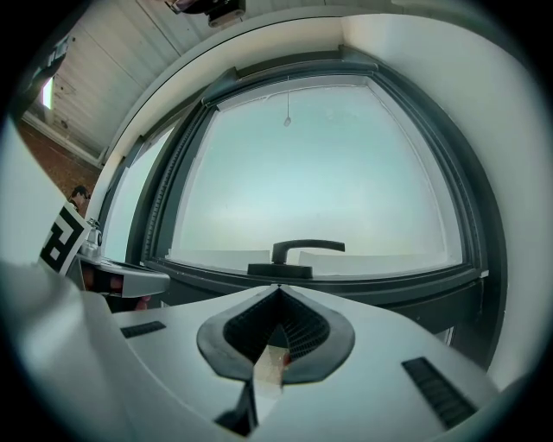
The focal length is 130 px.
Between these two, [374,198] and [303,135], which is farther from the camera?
[303,135]

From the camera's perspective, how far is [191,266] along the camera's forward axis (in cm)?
25.4

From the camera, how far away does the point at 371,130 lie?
0.288 metres

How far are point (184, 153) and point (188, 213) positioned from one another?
0.252 metres

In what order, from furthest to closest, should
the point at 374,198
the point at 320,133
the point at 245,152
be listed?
the point at 245,152, the point at 320,133, the point at 374,198

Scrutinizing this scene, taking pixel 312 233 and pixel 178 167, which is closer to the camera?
pixel 312 233

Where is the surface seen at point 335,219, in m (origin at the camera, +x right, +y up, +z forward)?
(0.114, 0.004, 0.251)

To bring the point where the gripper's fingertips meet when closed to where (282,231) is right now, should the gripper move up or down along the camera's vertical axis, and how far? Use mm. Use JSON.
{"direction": "up", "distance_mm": 31}

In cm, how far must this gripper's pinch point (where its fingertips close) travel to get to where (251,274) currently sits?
12.7

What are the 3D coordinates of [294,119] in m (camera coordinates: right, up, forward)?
(0.052, 0.347, 0.376)

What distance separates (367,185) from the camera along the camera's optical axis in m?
0.252

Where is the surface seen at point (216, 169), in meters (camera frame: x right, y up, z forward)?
(-0.209, 0.174, 0.395)

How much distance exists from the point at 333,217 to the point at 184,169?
0.522 m

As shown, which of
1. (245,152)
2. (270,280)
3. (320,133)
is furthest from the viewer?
(245,152)

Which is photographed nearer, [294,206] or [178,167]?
[294,206]

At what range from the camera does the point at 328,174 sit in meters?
0.284

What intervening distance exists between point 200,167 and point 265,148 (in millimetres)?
260

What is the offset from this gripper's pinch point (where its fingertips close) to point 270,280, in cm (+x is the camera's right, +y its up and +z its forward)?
(-0.7, -3.9, 8.8)

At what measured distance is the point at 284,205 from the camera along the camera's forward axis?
0.289 m

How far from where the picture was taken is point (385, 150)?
262 millimetres

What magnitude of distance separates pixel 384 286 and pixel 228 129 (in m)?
0.670

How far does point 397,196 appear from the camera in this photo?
0.226m

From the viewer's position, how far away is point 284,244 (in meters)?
0.231

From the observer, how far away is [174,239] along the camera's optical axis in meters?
0.358

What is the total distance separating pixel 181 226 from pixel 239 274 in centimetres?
29.6

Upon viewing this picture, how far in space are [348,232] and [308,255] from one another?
0.090 meters

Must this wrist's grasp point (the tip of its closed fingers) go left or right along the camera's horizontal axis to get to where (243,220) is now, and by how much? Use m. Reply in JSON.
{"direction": "left", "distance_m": 0.079}
